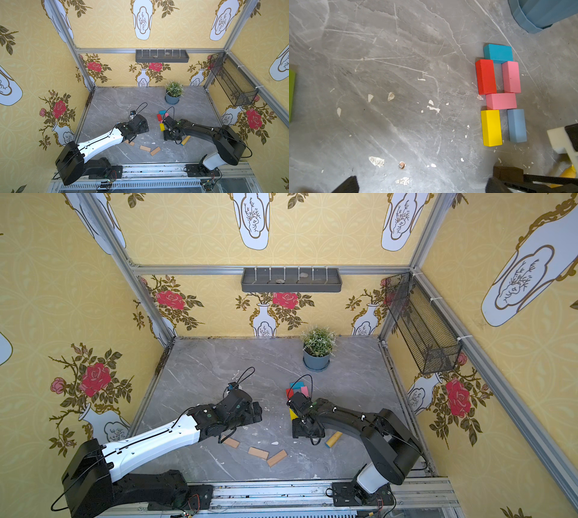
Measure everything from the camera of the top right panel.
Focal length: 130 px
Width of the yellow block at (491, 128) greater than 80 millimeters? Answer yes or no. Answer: No
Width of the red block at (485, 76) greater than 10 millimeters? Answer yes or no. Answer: Yes
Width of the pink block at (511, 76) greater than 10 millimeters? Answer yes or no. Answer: Yes
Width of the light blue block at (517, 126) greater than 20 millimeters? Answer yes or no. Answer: Yes
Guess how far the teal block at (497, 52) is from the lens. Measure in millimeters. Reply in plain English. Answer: From the viewpoint of this photo, the teal block at (497, 52) is 260 millimeters away.
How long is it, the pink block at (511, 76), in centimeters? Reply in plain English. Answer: At full length, the pink block at (511, 76) measures close to 6.0 centimeters.
